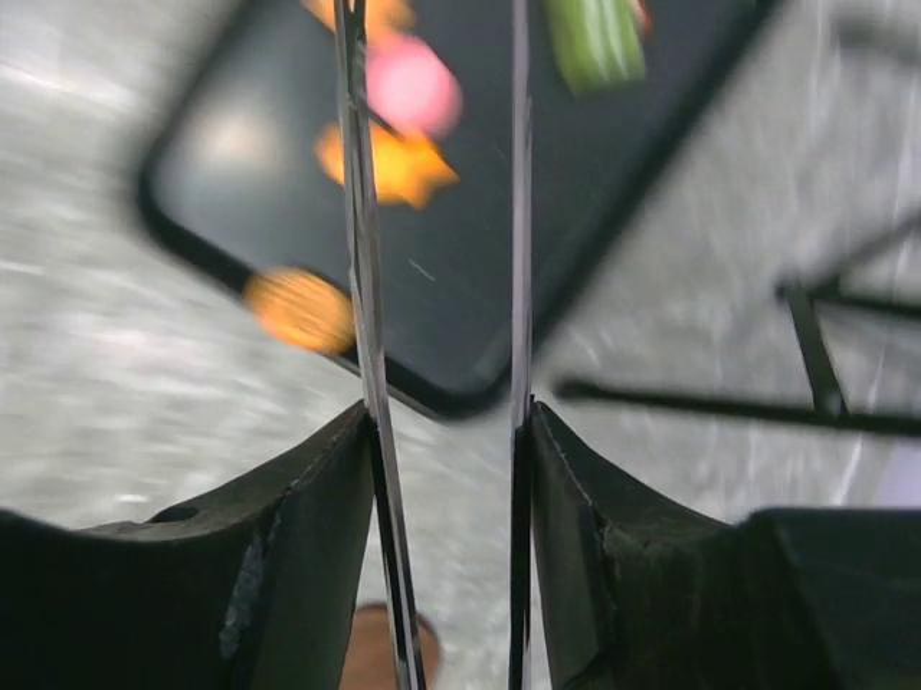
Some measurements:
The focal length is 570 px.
(1) On which side of the green pastry located at (596, 36), left or right as the camera sees it, should a brace go so it doesn't tip when the gripper pulls it sideways?
Solution: Left
(2) After a 180-degree roll of the camera about its lens axis, is the green pastry located at (596, 36) pictured to the right or left of the round orange biscuit located at (295, 305)?
Solution: Left
(3) If objects were handed over in order from the top of the image to the bottom, which of the green pastry located at (596, 36) or the round orange biscuit located at (295, 305) would be handed over last?
Solution: The round orange biscuit
(4) Panning which way, left or right, would be sensible if you want the round orange biscuit located at (295, 305) centred in the shot?
Solution: Left
